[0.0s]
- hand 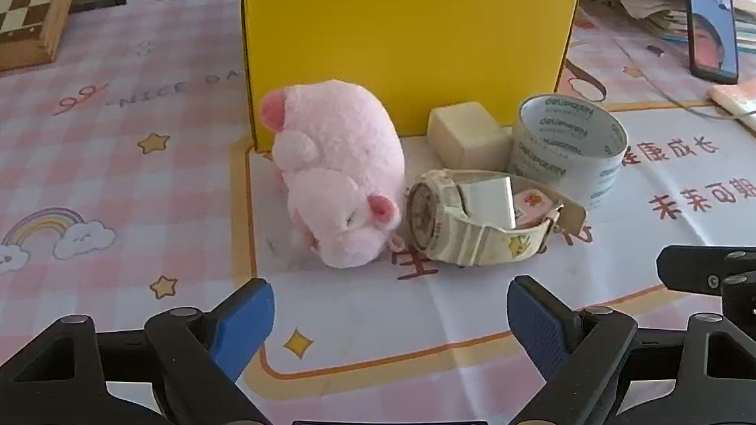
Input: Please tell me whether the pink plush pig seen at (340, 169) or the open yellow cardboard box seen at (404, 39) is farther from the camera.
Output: The open yellow cardboard box.
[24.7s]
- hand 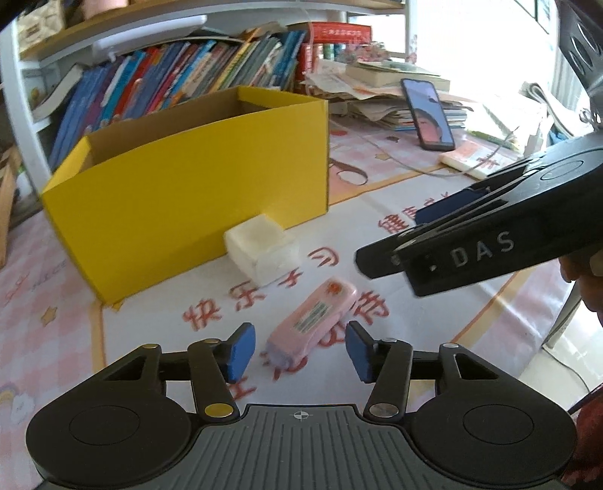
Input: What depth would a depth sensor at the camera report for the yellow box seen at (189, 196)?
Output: 7.7 inches.
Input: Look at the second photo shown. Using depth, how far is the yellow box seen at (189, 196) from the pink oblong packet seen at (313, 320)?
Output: 5.0 inches.
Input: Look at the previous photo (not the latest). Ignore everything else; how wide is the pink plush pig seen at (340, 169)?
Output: 2.6 inches.
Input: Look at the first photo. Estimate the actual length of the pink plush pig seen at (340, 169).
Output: 4.0 inches.
